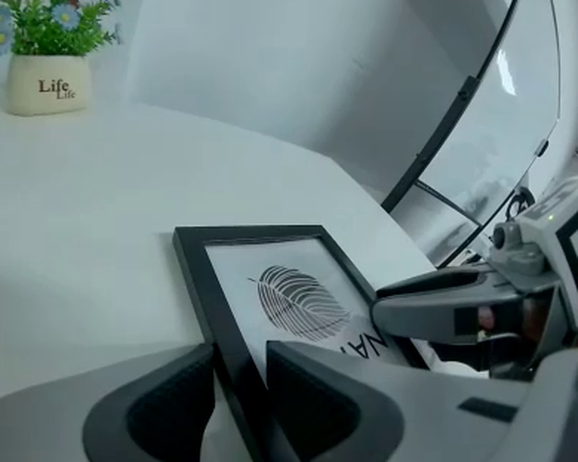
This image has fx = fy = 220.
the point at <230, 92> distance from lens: 54 cm
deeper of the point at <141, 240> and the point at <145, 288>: The point at <141, 240>
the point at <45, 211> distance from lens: 10 cm
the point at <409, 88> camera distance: 75 cm
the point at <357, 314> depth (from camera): 17 cm
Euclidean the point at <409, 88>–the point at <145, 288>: 102 cm
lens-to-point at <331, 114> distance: 71 cm
